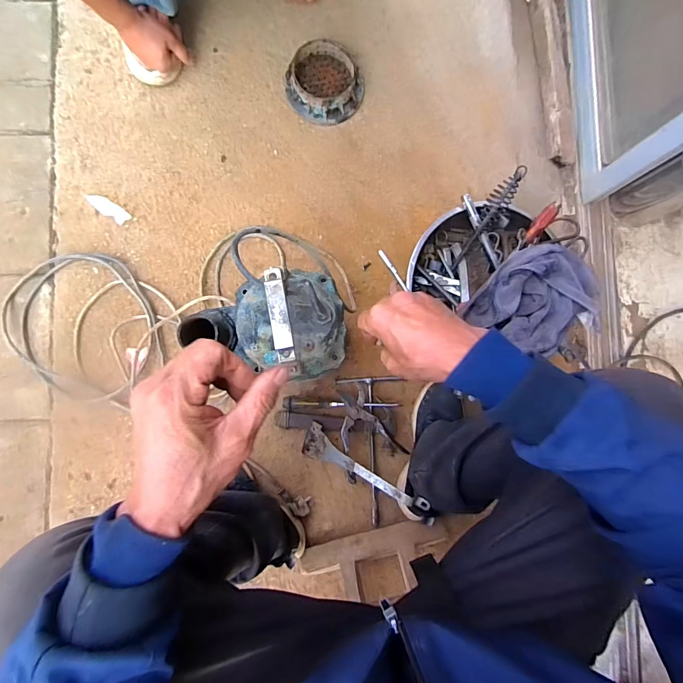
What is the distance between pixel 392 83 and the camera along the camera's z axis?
92.5cm

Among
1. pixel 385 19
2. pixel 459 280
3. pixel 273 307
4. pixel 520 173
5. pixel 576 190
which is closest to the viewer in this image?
pixel 273 307

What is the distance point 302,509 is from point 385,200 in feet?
2.31

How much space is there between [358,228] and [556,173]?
0.59m

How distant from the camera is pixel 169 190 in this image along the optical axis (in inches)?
34.88

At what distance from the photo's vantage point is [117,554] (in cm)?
25.2

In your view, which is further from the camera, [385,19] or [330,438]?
[385,19]

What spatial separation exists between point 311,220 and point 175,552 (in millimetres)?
748

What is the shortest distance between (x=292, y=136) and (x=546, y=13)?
0.74 meters

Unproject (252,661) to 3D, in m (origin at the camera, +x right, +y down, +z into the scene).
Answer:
(-0.090, 0.322, 0.392)

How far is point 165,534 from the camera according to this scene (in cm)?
26.1

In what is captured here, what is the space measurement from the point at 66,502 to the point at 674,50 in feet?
5.34

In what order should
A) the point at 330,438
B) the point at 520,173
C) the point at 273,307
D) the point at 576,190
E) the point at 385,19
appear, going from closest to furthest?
the point at 273,307
the point at 520,173
the point at 330,438
the point at 385,19
the point at 576,190

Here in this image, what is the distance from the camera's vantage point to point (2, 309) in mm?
873

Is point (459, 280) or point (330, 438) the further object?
point (330, 438)

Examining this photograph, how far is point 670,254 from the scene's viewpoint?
3.630 feet

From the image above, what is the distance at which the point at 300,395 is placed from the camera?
2.811 ft

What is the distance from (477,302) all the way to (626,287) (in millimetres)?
661

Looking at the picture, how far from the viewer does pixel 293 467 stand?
85.5 centimetres

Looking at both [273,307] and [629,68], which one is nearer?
[273,307]

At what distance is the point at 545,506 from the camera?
16.29 inches

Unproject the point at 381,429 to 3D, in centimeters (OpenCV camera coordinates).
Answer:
(8.5, 18.7, 82.4)

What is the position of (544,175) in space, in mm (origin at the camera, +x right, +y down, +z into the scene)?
(527, -429, 1008)
